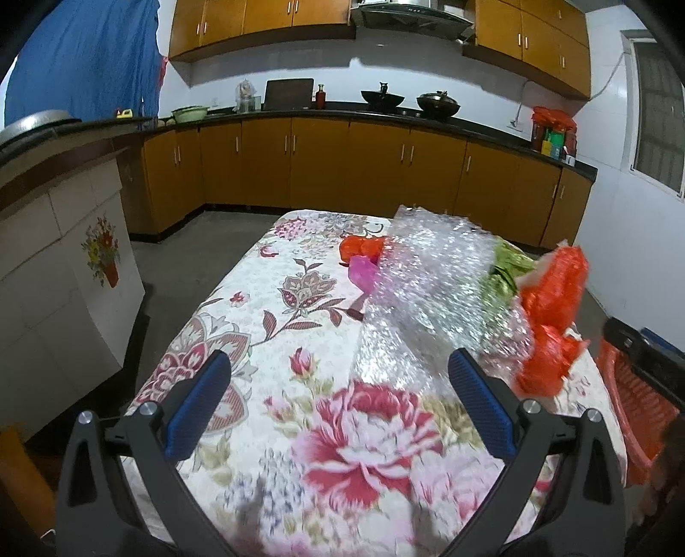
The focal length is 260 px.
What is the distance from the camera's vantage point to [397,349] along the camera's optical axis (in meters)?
0.250

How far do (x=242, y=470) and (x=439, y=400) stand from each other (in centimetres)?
18.3

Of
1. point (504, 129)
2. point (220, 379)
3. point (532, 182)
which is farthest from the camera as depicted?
point (504, 129)

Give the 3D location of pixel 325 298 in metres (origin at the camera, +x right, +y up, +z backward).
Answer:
(-0.020, -0.025, -0.336)

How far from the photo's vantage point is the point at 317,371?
24.3cm

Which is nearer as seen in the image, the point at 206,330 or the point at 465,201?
the point at 206,330

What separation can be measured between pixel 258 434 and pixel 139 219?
6.181ft

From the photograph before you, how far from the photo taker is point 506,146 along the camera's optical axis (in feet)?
4.364

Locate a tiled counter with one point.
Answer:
(60,266)

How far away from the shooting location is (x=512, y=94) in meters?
1.475

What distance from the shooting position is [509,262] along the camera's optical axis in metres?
0.260

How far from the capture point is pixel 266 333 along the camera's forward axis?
0.279 meters

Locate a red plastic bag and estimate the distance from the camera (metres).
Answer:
(552, 317), 0.194 metres

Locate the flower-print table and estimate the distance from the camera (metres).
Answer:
(274, 309), 0.314 metres

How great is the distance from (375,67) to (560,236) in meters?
2.033

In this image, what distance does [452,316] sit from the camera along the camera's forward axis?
23.2 cm

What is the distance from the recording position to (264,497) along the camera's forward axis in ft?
0.449

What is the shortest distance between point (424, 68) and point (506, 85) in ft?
2.453

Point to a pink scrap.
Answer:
(362, 272)

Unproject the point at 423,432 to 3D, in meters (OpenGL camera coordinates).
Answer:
(0.071, -0.131, -0.191)

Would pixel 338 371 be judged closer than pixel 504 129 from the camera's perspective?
Yes

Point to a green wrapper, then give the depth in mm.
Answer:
(505, 274), 234 mm
